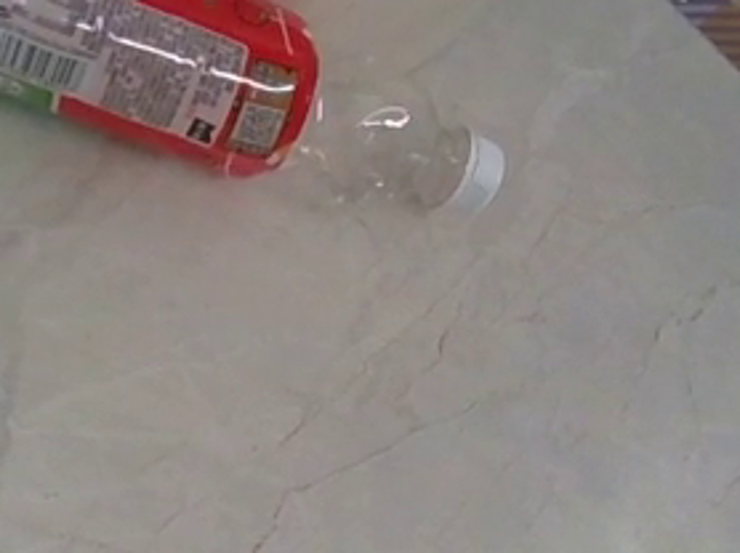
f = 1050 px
Roughly how far is the spot at <81, 81> from the spot at <150, 336> in the actual scene? Roughly is fine. approximately 84 mm
the depth at the spot at <613, 78>? Roughly is fine. approximately 542 mm
Report the depth value at the spot at <75, 506>. Roughly is fine. approximately 294 mm
Please verify whether the lens is less than 200 mm from the spot at <312, 200>. True or false? false
Would you say the spot at <336, 229> lies more than 170 mm from where the camera is? True or false? true
The spot at <150, 336> — depth? Roughly is fine. approximately 335 mm
How far from the camera would you say the spot at <248, 519> is? Roughly is fine. approximately 320 mm
